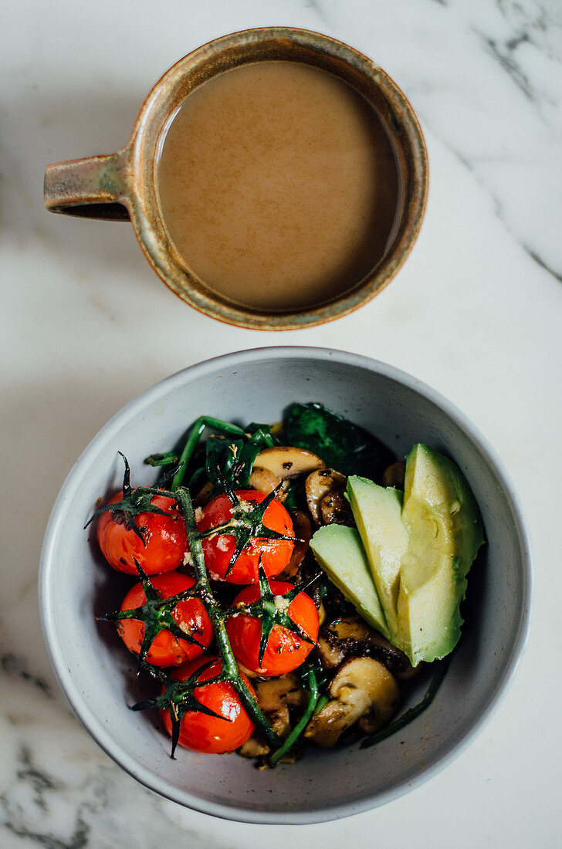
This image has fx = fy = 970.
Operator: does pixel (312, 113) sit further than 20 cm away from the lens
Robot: yes
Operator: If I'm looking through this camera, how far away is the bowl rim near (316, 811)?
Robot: 31.4 cm
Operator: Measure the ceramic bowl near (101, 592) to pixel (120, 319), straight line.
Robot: 10.8 cm
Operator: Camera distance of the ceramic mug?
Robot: 33.2 cm
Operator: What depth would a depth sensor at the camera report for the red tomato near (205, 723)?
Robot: 31.7 cm
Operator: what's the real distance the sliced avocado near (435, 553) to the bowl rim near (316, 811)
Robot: 9.2 cm
